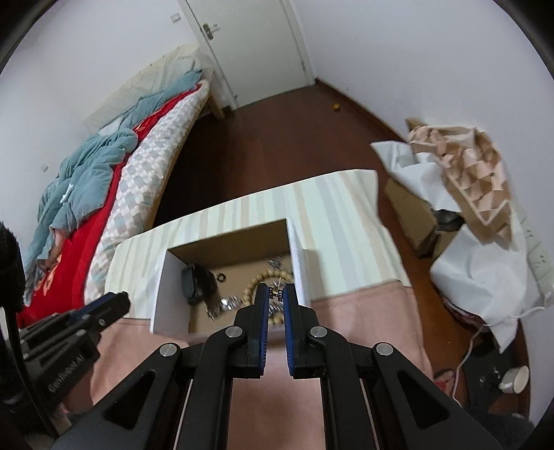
Query: The surface at (298, 77) closer than the surface at (270, 205)?
Result: No
Query: Which one is less deep in the scene, the surface at (135, 136) or the surface at (304, 105)?
Result: The surface at (135, 136)
Query: camera distance: the surface at (352, 121) less than the surface at (256, 275)?
Result: No
Query: How far is the surface at (256, 275) to the surface at (298, 77)?
Result: 2.25m
Query: Please report the distance between the lens and the surface at (134, 117).
Result: 1.40m
Query: The surface at (352, 121) and the surface at (270, 205): distance?
Result: 1.24m
Query: Tell me the distance between the surface at (304, 105) and the surface at (134, 117).
Result: 1.52m
